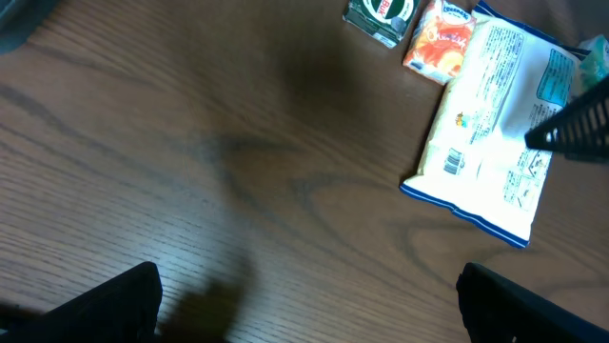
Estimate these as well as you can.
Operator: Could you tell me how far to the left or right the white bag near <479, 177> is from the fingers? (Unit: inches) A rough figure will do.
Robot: Right by 7 in.
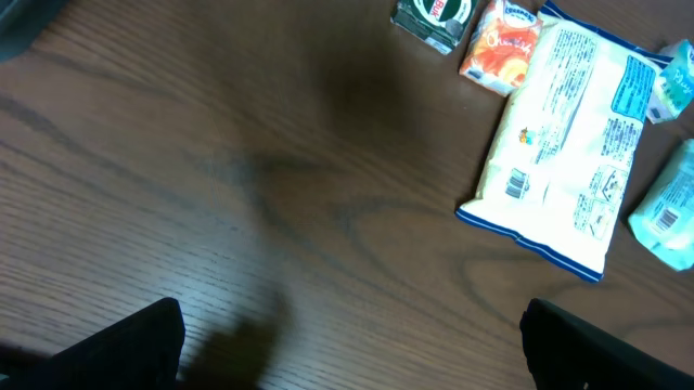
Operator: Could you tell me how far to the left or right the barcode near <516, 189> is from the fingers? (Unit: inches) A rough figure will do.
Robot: Right by 6 in.
